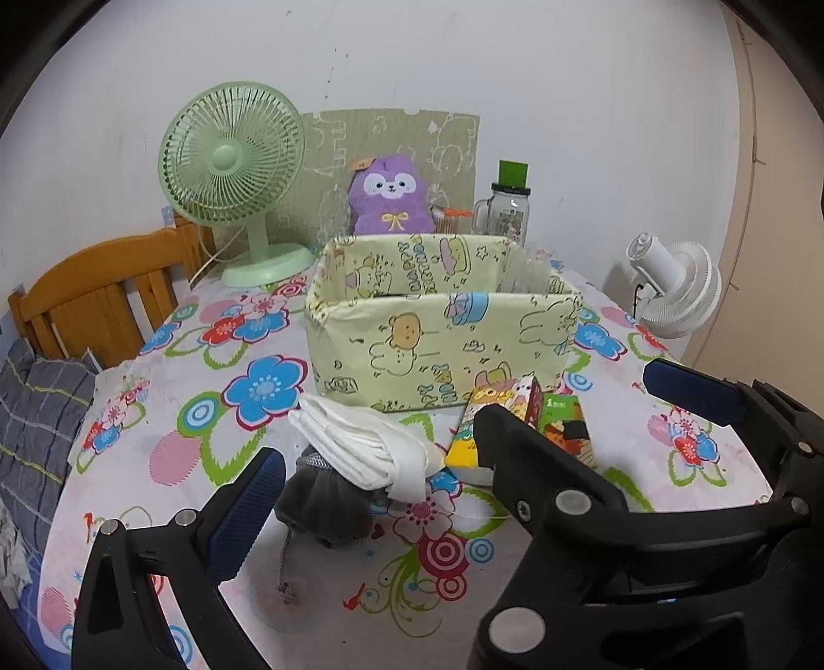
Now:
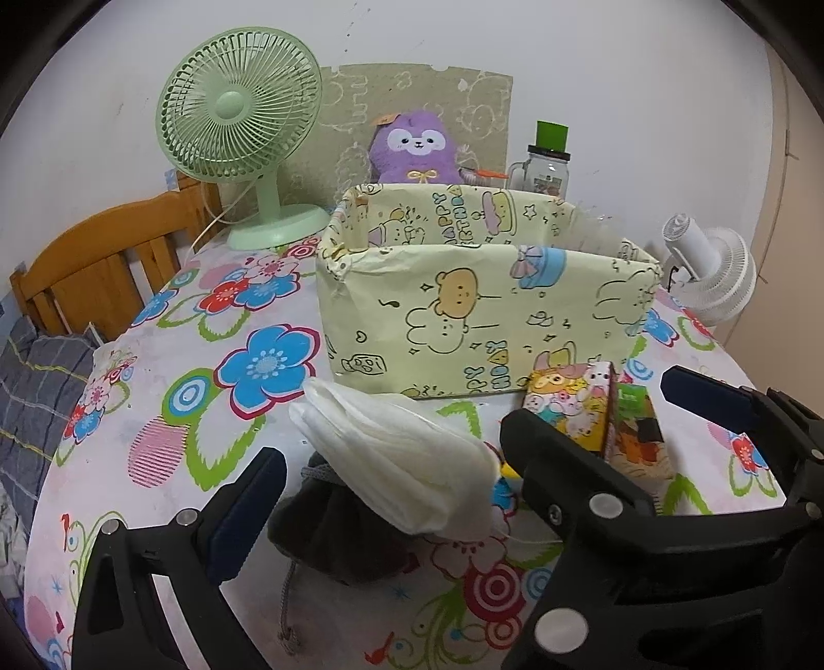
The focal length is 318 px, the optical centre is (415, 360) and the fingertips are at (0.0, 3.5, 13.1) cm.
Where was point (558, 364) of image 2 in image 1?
[496, 380]
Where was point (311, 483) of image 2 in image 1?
[304, 467]
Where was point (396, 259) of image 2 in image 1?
[360, 309]
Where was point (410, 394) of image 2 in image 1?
[378, 408]
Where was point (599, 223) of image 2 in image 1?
[528, 264]
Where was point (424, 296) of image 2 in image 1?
[381, 334]
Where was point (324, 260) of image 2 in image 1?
[309, 311]
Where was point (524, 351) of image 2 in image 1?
[464, 372]
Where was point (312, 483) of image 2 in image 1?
[305, 467]
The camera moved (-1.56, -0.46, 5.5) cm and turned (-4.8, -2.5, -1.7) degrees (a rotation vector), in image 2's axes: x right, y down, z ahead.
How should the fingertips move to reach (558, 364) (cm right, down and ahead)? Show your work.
Match in image 1: (496, 380)
Lens distortion: too large to triangulate
Estimated depth ~ 18.2 cm
Right of the camera ~ 8.8 cm
Down from the camera ~ 0.3 cm
Offset = (right, down, depth) - fingertips = (8.8, 0.3, 18.2) - (0.0, 3.5, 13.1) = (8.8, -3.2, 5.1) cm
Is that point where the fingertips would close? no
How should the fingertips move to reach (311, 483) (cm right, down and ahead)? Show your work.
Match in image 1: (304, 467)
Lens distortion: small
Without the rotation = (304, 467) rotated by (4.8, 2.5, 1.7) degrees = (319, 434)
Parallax in y = 434 - 483 = -49 px
Pixels from centre = 434 - 360 = 74 px
Depth = (focal length * move down - pixels from centre * move ahead) / parallax = (318 * (-0.46) - 74 * 5.5) / (-49) = (-146.28 - 407) / (-49) = -553.28 / (-49) = 11.3 cm
Right of the camera ~ -4.1 cm
Down from the camera ~ 4.8 cm
Offset = (right, down, depth) - fingertips = (-4.1, 4.8, 11.3) - (0.0, 3.5, 13.1) = (-4.1, 1.3, -1.8) cm
Is that point where the fingertips would close? maybe
